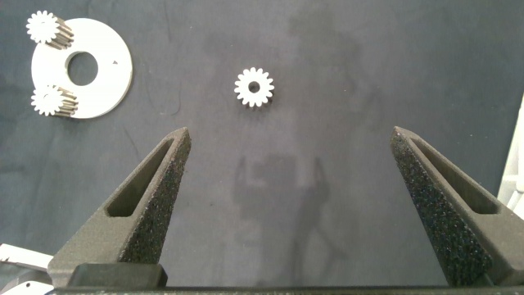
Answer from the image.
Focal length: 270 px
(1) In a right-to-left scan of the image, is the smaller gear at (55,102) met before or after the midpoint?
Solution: after
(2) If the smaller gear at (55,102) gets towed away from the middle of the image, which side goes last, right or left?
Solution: right
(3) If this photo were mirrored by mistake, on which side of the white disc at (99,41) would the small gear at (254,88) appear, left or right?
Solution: left
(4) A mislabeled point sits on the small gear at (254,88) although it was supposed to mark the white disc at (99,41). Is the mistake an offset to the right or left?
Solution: right
